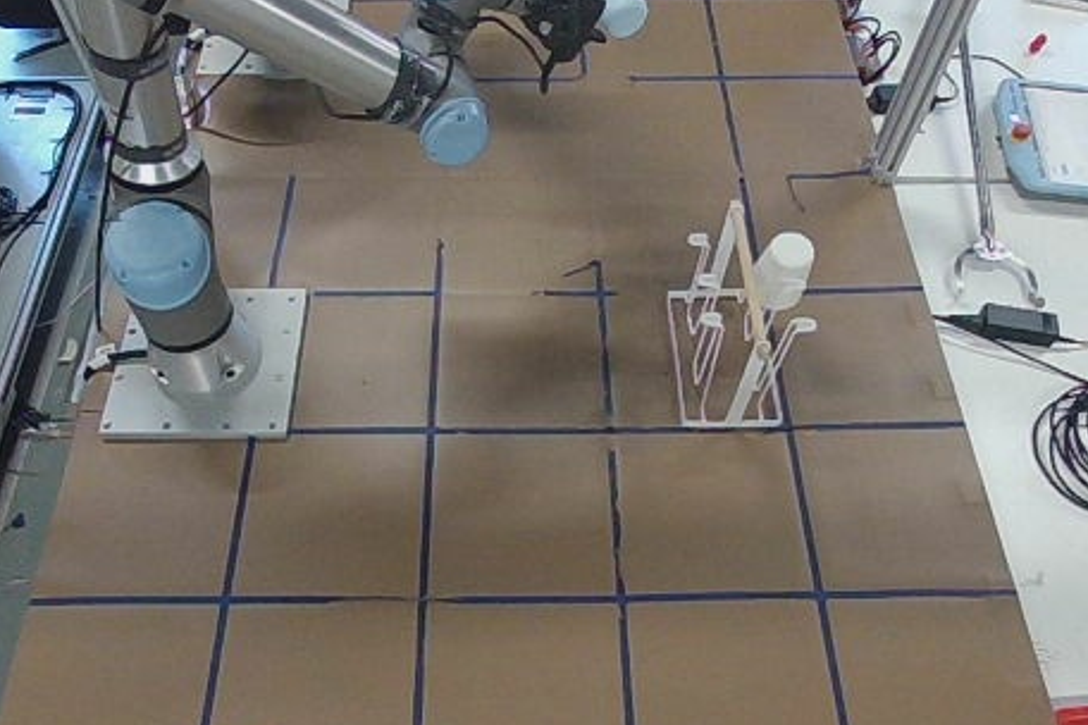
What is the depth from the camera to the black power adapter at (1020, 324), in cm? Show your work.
Actual size: about 11.1 cm
Edge pixels: (982, 317), (1058, 330)
Apparent size = sqrt((1058 - 982)^2 + (330 - 317)^2) = 77 px
Focal length: about 880 px
Depth = focal length * actual size / apparent size = 880 * 11.1 / 77 = 126.9 cm
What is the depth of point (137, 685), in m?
1.011
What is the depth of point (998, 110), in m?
1.559
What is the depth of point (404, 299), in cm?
129.7
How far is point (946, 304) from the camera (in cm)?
137.1
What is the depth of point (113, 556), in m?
1.091
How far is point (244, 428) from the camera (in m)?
1.180
